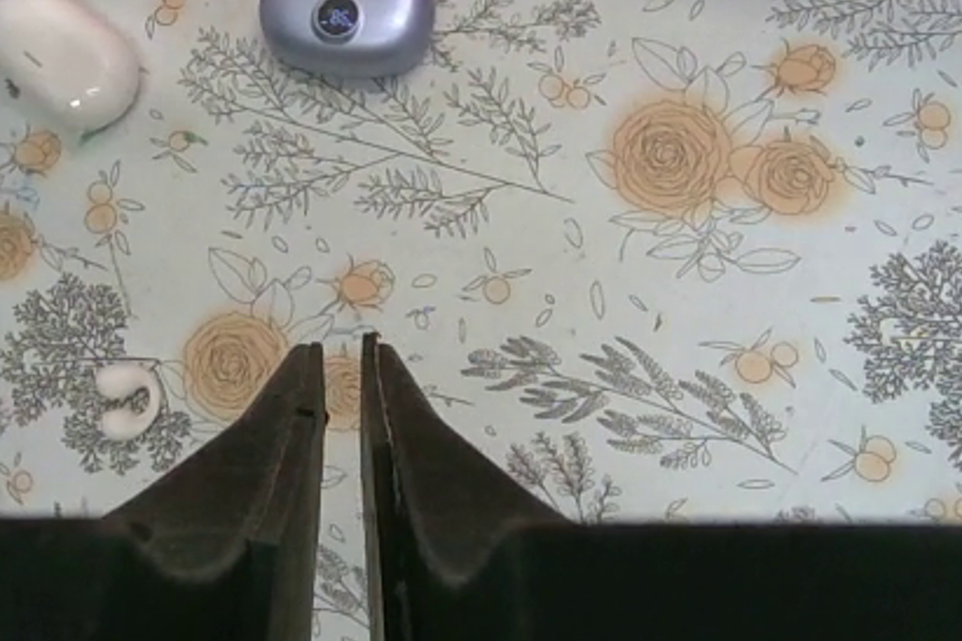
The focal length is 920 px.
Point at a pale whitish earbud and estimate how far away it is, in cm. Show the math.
Position in the image: (118, 380)
Endpoints: (125, 364), (134, 436)
Apparent size = sqrt((134 - 125)**2 + (436 - 364)**2) = 73 px
Actual size ~ 2.6 cm
Distance from the camera = focal length * actual size / apparent size = 920 * 2.6 / 73 = 32.8 cm
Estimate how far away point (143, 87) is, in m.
0.358
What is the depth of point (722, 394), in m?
0.309
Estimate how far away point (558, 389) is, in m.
0.317
